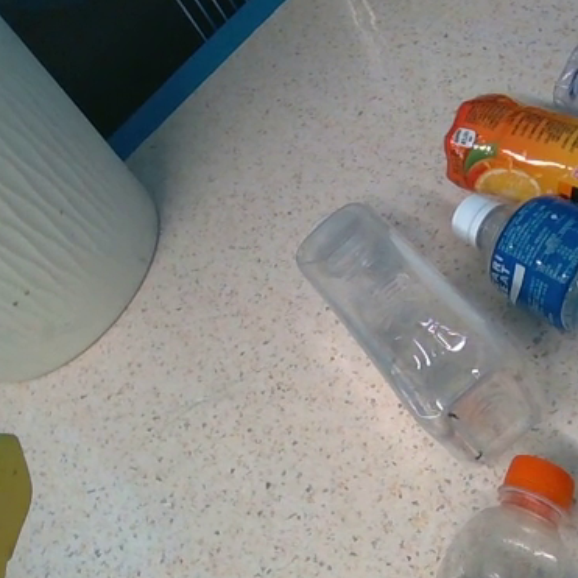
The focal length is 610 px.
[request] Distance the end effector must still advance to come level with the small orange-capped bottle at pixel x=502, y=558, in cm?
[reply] 10.5 cm
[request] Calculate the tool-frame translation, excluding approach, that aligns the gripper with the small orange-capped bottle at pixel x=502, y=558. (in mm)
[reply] right: 78 mm; down: 168 mm
